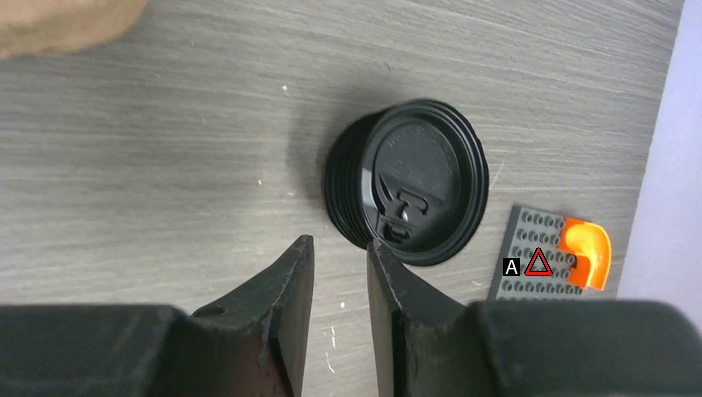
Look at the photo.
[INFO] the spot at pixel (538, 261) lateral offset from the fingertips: Right by 18 cm
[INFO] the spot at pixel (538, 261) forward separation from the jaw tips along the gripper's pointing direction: 9 cm
